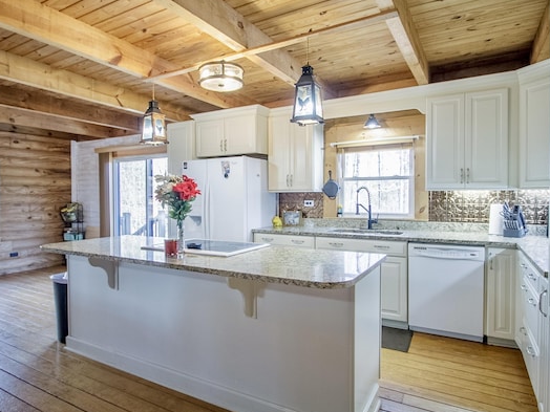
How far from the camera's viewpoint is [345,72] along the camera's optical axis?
3799 mm

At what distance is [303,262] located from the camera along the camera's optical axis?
2126 millimetres

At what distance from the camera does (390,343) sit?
315 centimetres

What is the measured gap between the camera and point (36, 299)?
4378 mm

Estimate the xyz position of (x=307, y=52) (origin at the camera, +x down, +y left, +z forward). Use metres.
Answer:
(-1.41, -0.29, 3.26)

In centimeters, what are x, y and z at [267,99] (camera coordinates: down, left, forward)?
(-145, 11, 477)

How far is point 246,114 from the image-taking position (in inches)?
166

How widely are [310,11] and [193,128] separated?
2.56 m

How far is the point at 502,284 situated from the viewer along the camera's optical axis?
3.03 m

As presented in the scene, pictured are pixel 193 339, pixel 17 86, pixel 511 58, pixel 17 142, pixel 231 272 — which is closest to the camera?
pixel 231 272

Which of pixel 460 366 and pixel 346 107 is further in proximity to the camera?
pixel 346 107

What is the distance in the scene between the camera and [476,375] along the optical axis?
261 cm

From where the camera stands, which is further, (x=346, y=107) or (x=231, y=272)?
(x=346, y=107)

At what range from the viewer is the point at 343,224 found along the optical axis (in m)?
4.27

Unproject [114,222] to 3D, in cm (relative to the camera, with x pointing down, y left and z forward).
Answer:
(31, 296, 645)

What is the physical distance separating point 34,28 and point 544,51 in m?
3.68

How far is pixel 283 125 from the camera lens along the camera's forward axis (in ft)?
14.0

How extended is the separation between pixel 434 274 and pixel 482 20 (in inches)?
81.7

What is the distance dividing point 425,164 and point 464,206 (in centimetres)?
57

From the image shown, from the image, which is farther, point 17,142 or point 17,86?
point 17,142

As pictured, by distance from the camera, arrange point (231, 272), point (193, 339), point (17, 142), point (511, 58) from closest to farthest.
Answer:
point (231, 272)
point (193, 339)
point (511, 58)
point (17, 142)

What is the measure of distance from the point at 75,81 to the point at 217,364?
324 centimetres

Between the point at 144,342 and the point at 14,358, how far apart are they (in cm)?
118
